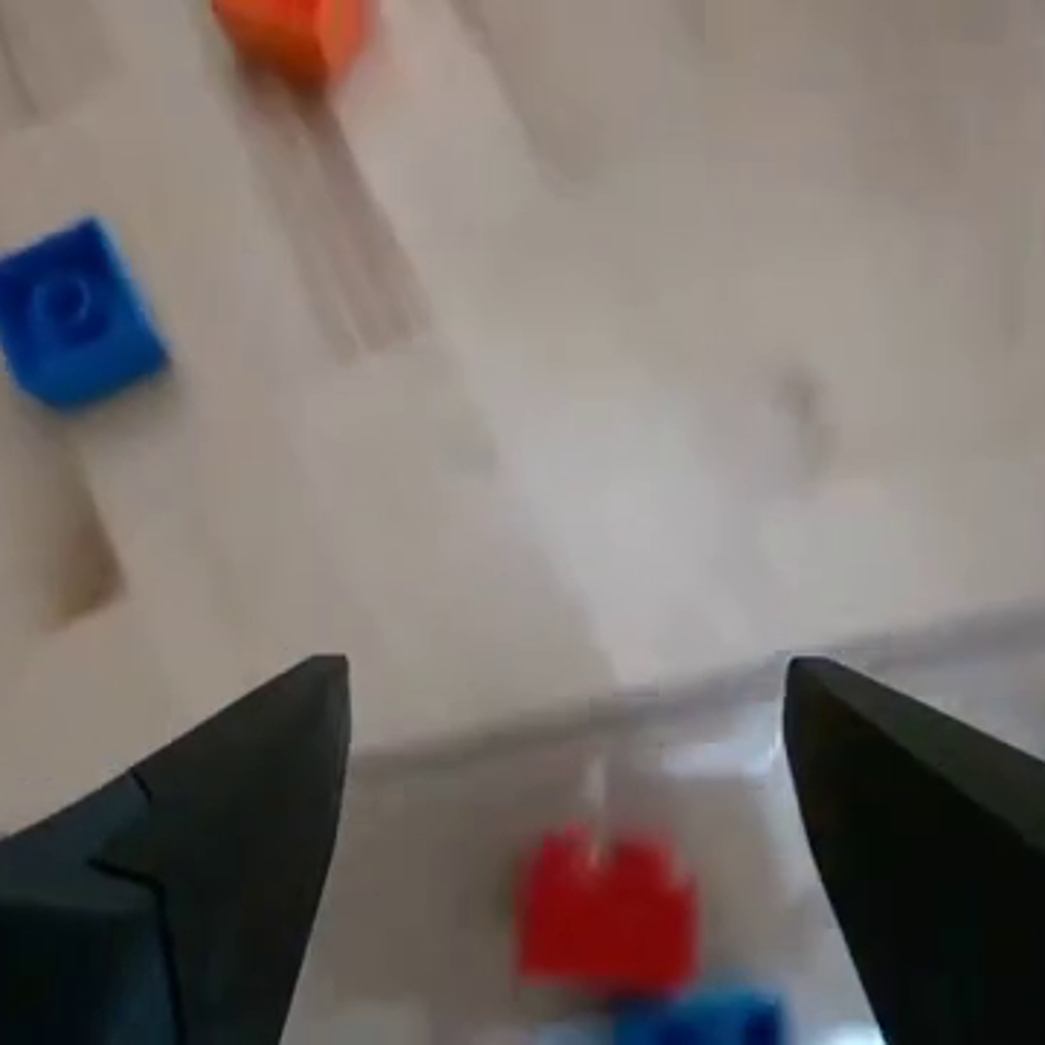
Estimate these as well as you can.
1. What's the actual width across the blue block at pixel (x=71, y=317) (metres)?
0.032 m
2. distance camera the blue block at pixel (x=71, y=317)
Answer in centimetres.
21.7 cm
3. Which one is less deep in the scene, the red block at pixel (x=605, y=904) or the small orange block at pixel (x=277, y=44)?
The red block
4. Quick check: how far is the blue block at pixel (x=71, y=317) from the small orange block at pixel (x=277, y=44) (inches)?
3.5 in
